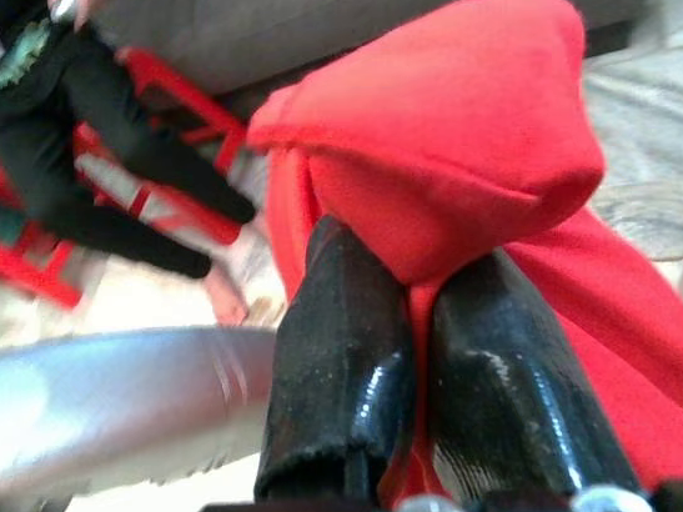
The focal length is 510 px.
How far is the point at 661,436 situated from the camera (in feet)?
0.30

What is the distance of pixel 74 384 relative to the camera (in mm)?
275

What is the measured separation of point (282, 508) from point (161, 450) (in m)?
0.27

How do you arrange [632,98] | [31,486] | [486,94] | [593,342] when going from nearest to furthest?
[486,94] → [593,342] → [31,486] → [632,98]

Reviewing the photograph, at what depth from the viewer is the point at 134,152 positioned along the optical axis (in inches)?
42.42

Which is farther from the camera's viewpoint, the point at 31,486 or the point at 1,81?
the point at 1,81

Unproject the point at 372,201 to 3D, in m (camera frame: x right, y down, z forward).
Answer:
(0.004, -0.007, 0.060)

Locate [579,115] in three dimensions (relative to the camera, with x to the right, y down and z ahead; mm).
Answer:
(29, -17, 60)

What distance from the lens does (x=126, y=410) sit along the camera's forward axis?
11.05 inches

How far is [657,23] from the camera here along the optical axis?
0.90 meters

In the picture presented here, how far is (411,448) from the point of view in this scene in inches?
2.47

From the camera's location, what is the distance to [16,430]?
0.26 metres

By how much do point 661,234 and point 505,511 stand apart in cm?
92.8

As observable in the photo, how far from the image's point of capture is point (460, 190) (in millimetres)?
54

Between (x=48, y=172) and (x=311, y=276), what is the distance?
4.054 ft

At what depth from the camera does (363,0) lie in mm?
952

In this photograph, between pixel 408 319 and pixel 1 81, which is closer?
pixel 408 319

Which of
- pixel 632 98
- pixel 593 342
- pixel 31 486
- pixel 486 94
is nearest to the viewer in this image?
pixel 486 94

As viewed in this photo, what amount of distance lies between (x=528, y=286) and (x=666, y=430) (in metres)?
0.06

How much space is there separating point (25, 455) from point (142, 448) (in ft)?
0.18

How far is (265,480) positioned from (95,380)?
25.0 centimetres

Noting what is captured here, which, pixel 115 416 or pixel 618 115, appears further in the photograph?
pixel 618 115

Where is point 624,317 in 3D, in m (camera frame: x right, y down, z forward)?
(0.057, 0.012, 0.100)
